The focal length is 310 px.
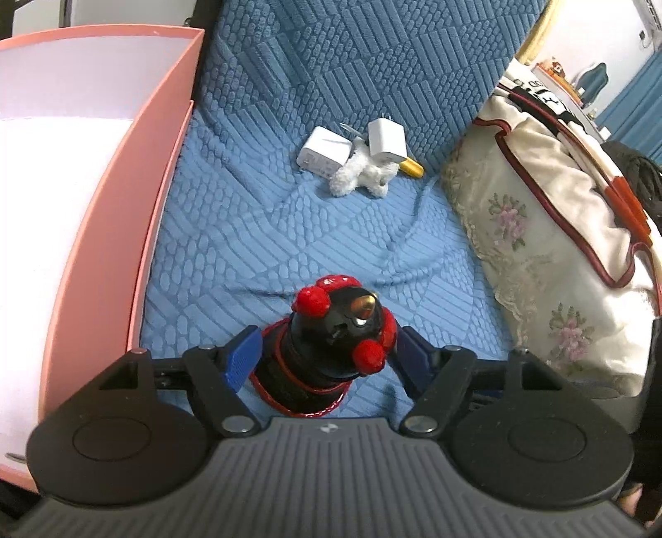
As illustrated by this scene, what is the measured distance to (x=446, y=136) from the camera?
0.413 meters

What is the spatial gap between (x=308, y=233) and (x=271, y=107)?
15.9 centimetres

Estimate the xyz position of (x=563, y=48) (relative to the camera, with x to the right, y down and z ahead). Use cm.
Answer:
(194.6, -180.5, 170.5)

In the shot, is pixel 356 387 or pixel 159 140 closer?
pixel 159 140

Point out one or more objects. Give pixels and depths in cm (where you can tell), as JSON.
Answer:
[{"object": "pink box", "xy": [124, 231], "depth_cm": 14.5}, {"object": "floral lace pillow", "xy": [537, 256]}, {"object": "blue quilted cushion", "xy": [289, 231], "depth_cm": 28.7}, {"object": "white fluffy toy", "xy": [360, 175], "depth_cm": 35.1}]

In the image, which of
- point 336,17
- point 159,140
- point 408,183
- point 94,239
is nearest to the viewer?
point 94,239

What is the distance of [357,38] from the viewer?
0.289 metres

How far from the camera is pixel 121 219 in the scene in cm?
13.6

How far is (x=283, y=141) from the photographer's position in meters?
0.355

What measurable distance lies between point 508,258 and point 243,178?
318mm

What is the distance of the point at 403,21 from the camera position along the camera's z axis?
0.279 meters

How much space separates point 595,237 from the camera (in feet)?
0.863

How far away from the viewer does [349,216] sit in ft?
1.084

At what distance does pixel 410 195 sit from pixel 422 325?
7.58 inches

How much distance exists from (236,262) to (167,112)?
131mm

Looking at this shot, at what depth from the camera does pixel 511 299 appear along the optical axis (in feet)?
1.110

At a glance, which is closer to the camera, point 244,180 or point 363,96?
point 244,180

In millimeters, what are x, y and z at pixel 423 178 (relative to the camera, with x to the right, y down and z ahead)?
(129, -119, 446)
